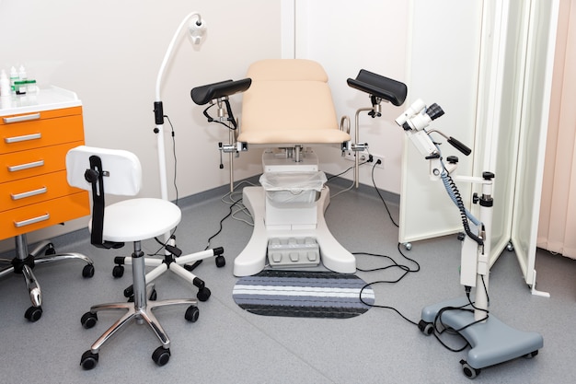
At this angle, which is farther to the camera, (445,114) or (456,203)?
(445,114)

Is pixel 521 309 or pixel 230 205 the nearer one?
pixel 521 309

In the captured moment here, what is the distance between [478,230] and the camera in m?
2.15

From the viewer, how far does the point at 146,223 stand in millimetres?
2211

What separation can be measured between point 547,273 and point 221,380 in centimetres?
178

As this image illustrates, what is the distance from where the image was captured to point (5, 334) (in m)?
2.41

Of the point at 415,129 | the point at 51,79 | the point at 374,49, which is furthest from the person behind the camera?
the point at 374,49

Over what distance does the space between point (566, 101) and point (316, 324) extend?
172 cm

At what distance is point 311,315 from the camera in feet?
8.34

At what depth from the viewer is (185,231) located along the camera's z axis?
3504mm

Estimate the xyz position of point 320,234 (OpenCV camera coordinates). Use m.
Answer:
(0.18, 0.23, 3.13)

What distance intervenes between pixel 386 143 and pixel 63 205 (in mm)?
2172

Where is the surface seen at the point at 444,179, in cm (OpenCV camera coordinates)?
(58, -5, 209)

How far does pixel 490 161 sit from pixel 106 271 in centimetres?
198

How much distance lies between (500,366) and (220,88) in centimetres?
174

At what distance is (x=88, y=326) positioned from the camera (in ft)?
8.02

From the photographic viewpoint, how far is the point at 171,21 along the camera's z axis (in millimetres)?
3523

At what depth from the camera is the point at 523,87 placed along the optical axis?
281cm

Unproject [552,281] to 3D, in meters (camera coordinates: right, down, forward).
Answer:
(1.30, 0.44, 2.81)

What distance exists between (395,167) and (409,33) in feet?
4.11

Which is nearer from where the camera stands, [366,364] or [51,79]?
[366,364]

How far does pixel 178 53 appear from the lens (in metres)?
3.61

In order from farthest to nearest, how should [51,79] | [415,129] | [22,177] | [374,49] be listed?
1. [374,49]
2. [51,79]
3. [22,177]
4. [415,129]
